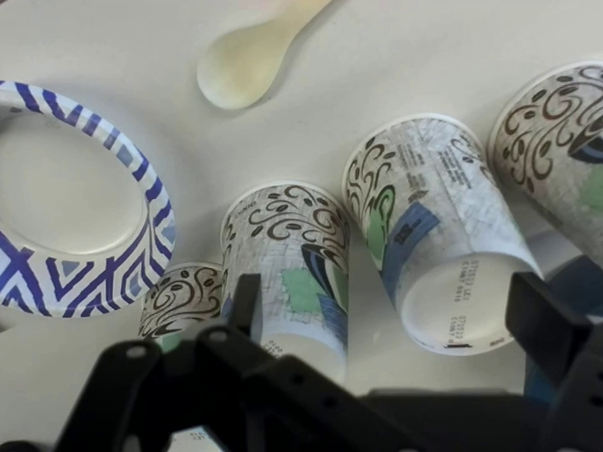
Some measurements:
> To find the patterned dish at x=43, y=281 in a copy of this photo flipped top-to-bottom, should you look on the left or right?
Left
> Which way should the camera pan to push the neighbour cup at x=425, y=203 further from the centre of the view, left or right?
Left
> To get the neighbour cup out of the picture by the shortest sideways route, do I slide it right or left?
Right
